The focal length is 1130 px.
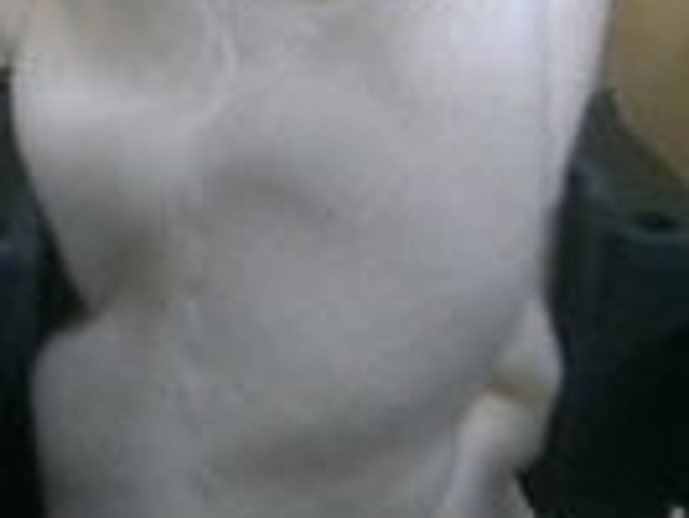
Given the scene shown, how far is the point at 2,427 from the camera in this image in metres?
0.079

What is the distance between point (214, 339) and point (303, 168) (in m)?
0.013

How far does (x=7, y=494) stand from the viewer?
8.0 centimetres

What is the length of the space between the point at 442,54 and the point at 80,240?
28 mm

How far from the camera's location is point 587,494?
0.092 m

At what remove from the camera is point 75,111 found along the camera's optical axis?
0.080 metres

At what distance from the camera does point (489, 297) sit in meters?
0.082

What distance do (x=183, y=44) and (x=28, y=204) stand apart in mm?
17

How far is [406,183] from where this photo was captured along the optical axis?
0.254ft

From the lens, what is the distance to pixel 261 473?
0.078 metres

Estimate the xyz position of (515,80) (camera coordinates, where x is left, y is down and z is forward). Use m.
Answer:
(-0.011, -0.012, 0.079)

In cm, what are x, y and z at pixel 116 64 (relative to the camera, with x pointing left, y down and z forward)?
(1.7, -1.4, 8.0)

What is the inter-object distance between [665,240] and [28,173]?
0.154ft

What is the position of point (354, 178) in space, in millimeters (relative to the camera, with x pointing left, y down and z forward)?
(0, -5, 77)

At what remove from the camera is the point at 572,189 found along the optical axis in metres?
0.091

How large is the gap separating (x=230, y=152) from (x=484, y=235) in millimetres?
19

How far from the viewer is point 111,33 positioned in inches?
3.16
